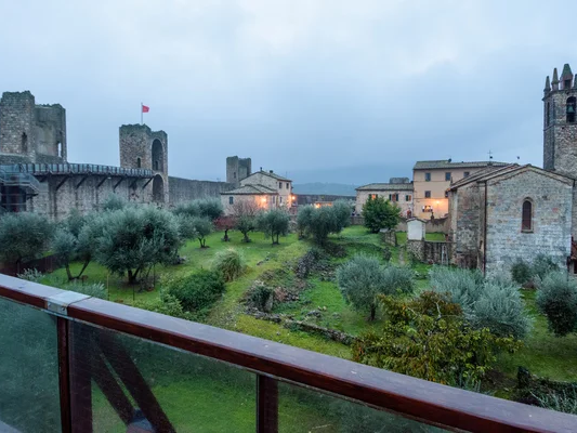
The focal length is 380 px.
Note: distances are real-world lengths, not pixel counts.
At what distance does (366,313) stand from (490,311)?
4.99 m

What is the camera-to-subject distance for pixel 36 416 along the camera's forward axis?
5.73 ft

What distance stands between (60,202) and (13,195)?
528cm

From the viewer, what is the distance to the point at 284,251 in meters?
23.9

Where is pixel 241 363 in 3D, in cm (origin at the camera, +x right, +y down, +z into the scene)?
(-13, 42, 108)

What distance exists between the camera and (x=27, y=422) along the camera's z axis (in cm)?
179

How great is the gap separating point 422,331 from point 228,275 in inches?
414

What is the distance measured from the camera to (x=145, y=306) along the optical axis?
37.4 feet

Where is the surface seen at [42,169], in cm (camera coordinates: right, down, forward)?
(-1468, -281, 2285)

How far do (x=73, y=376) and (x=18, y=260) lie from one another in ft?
61.4

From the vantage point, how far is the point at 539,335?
1341 cm

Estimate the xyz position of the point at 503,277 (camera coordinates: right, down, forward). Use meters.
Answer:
(11.21, 3.18, 19.50)

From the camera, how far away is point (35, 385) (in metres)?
1.75

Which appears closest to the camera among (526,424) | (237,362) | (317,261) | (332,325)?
(526,424)

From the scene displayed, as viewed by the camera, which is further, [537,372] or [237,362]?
[537,372]

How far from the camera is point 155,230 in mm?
16233

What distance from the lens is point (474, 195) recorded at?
22.4 meters

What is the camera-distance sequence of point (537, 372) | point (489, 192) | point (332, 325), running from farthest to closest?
1. point (489, 192)
2. point (332, 325)
3. point (537, 372)

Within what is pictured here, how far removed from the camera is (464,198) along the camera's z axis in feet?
74.7

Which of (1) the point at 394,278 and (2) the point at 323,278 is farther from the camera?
(2) the point at 323,278

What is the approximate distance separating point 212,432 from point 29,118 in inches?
1190

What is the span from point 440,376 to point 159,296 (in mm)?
9520
